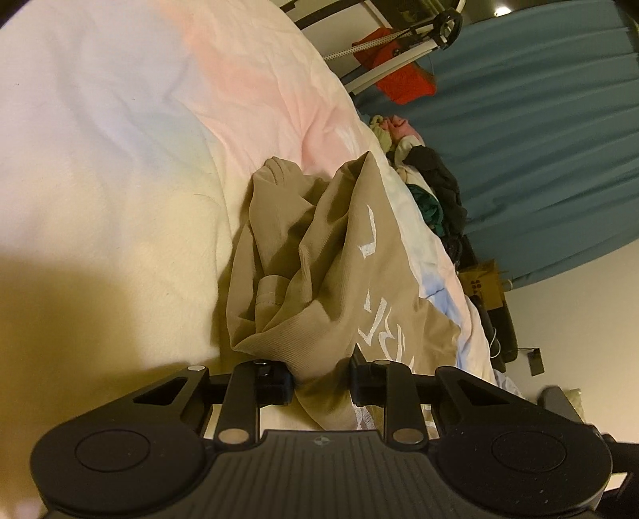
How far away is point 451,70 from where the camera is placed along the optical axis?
107.2 centimetres

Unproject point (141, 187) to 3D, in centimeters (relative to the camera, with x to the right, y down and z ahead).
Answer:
(-8.5, -4.3, 12.0)

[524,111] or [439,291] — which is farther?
[524,111]

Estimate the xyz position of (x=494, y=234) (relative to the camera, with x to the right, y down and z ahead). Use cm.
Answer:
(108.4, -27.2, 162.5)

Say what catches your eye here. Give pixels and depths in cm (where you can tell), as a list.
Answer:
- bed before blue curtains (538, 120): 108.9 cm
- red cloth (399, 76)
- pastel bedspread (119, 139): 11.3 cm

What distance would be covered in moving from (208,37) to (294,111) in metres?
0.127

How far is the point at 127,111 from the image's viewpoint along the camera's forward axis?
4.80 inches

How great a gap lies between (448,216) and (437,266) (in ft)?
2.454

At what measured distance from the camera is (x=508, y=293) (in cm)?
183.5

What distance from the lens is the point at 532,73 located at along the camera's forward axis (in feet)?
3.046

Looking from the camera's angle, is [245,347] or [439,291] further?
[439,291]

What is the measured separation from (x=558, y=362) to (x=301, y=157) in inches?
74.39

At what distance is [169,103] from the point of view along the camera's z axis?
0.496ft

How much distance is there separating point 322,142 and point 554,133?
1.615 meters

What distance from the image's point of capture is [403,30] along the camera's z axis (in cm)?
74.4

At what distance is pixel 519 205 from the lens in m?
1.439

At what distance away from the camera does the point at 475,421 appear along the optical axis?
6.0 centimetres

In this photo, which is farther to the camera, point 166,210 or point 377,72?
point 377,72
